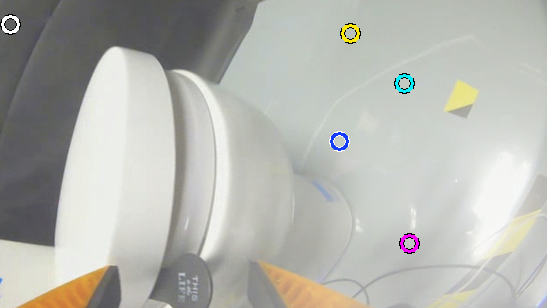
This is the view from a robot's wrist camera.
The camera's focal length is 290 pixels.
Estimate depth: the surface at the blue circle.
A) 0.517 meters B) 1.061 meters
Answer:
A
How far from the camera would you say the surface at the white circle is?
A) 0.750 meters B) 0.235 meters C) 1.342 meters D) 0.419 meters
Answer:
D
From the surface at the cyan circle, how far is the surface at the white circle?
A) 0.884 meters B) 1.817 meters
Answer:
A
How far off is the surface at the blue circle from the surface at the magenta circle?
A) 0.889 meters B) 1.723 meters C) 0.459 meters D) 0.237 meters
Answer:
D
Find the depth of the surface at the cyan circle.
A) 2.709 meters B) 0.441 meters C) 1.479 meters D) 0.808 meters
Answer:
B
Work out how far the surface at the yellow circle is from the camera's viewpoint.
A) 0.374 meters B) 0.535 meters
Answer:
B
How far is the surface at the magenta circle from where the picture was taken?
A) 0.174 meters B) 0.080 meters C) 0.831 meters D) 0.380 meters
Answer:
D
